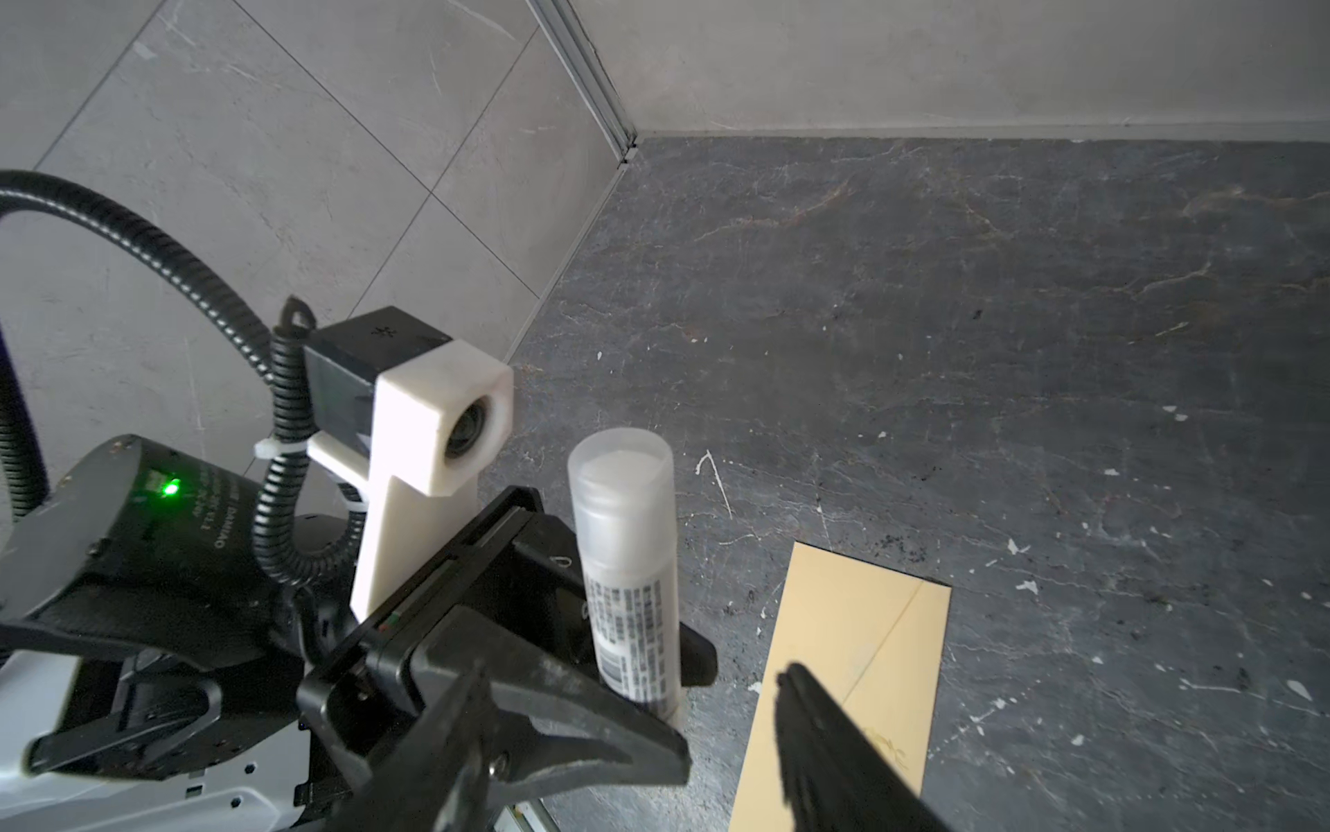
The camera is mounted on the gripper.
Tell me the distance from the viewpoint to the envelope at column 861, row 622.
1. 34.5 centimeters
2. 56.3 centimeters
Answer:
1
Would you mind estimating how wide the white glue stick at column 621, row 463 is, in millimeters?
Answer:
23 millimeters
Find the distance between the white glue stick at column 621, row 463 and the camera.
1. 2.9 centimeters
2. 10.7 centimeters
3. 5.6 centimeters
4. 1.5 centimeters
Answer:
2
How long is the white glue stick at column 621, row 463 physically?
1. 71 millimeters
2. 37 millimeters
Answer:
1
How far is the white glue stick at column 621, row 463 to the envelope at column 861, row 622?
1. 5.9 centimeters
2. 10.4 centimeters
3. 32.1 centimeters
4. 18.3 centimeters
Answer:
3
